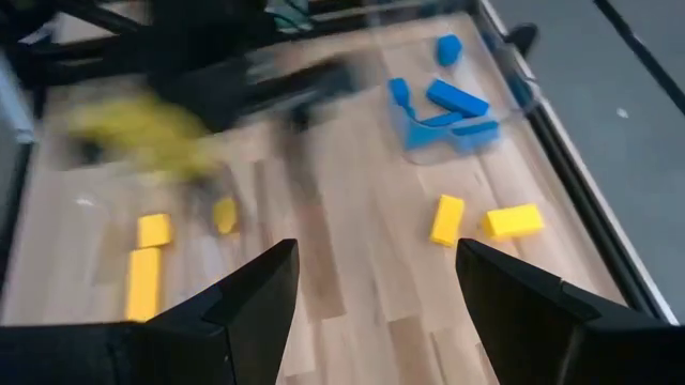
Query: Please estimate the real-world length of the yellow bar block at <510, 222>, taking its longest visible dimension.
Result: 0.068 m.
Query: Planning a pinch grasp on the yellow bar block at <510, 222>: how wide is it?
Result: 0.034 m.
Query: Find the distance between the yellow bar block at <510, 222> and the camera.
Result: 0.414 m.
